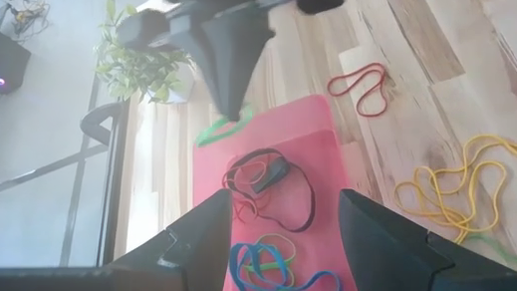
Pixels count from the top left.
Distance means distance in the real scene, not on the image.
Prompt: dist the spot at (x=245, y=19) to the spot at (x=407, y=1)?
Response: 338 mm

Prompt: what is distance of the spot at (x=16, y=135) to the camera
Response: 2860 mm

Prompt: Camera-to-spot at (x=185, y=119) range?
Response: 568 mm

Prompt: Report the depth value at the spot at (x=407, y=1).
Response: 461 mm

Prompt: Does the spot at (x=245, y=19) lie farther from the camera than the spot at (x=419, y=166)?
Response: no

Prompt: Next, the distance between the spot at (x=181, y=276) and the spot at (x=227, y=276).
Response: 375 mm

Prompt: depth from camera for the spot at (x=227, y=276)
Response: 403 mm

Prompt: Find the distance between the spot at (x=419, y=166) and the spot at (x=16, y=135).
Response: 3420 mm

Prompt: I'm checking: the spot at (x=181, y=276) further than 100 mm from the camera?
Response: no

